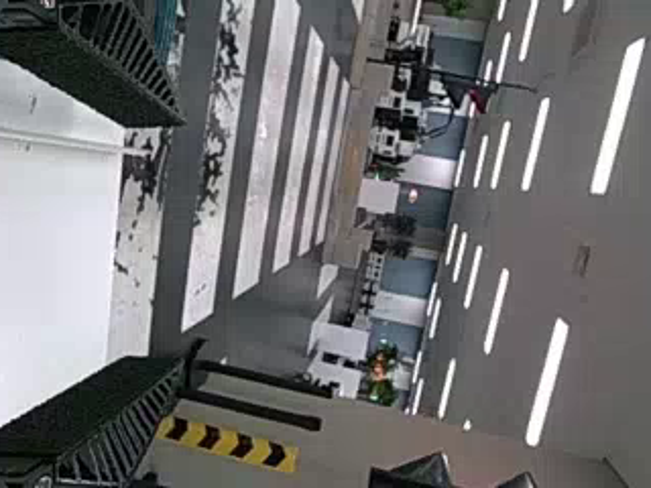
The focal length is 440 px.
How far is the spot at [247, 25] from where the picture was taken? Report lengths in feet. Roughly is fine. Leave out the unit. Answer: 8
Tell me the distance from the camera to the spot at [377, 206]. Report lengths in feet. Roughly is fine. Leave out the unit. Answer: 29
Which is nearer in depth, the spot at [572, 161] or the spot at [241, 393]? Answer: spot at [241, 393]
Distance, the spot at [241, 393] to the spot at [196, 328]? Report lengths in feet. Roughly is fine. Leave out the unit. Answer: 2
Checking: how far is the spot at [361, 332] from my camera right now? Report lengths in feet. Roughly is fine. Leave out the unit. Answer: 25
